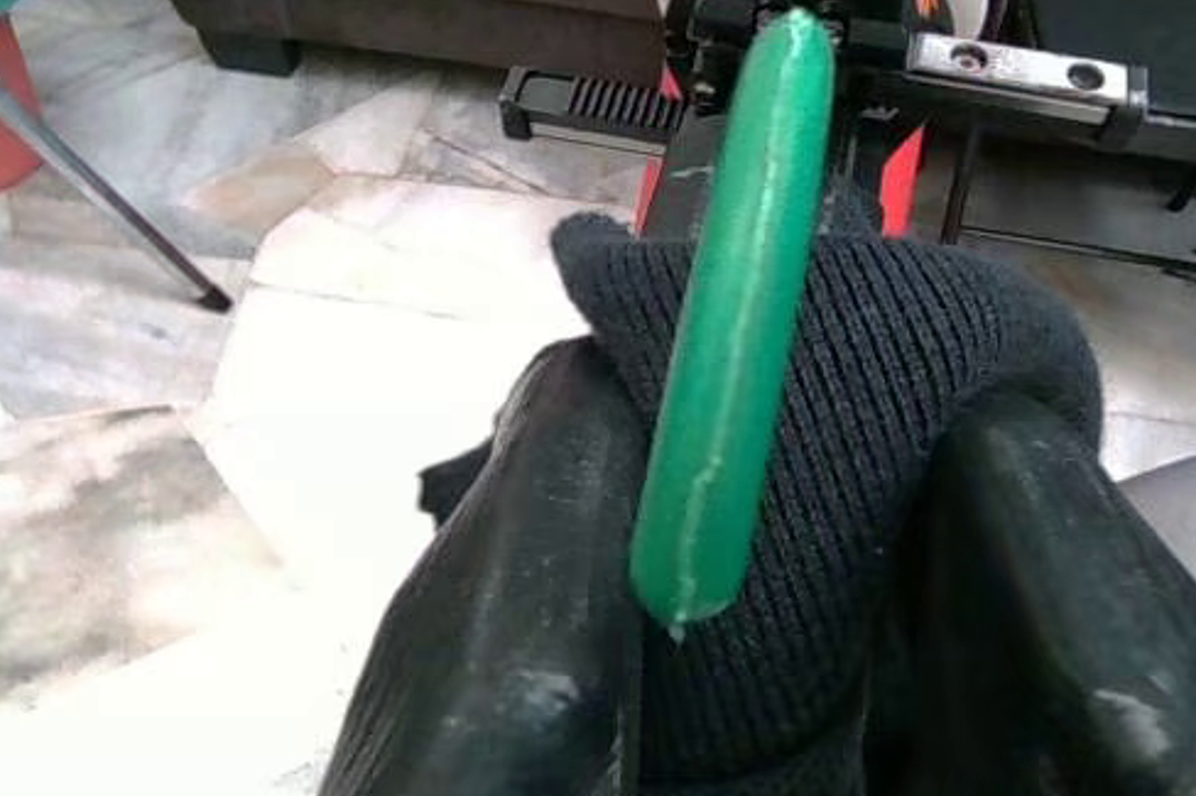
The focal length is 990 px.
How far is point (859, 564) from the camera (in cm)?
7.6
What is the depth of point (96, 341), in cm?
110.9
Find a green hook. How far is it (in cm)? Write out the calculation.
Pixel: (721, 402)
Edges: (673, 632), (803, 11)
Span in the image = √((803 − 673)² + (632 − 11)²) = 634 px
Real span ≈ 4.6 cm
Distance from the camera = focal length × real span / span in the image = 990 × 4.6 / 634 = 7.2 cm
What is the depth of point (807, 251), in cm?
7.2
